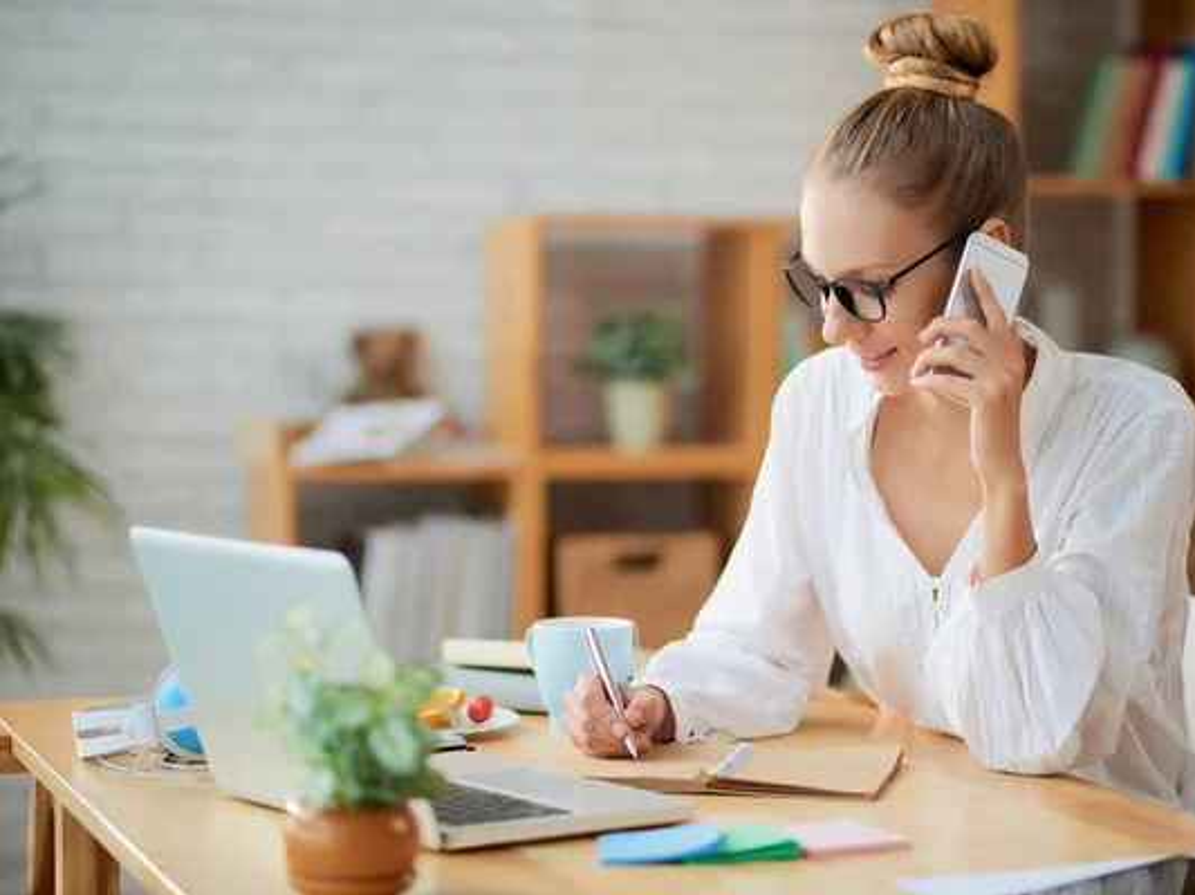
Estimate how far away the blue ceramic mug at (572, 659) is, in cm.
281.8
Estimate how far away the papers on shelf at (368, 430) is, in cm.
443.9
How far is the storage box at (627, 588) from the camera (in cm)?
454.3
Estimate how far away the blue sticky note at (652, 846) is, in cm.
234.8
